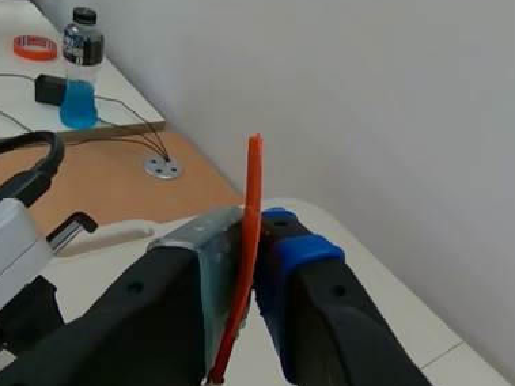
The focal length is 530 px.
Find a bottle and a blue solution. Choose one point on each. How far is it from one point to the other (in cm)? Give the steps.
Bottle: at (83, 40), depth ~ 91.7 cm
Blue solution: at (76, 105), depth ~ 100.4 cm
Difference across the image ~ 10.7 cm
Depth difference = 100.4 - 91.7 = 8.7 cm
Total distance = sqrt(difference across the image**2 + depth difference**2) = sqrt(10.7**2 + 8.7**2) = 13.8 cm
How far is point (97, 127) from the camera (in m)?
1.035
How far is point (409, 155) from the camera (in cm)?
73.2
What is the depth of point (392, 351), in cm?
7.4
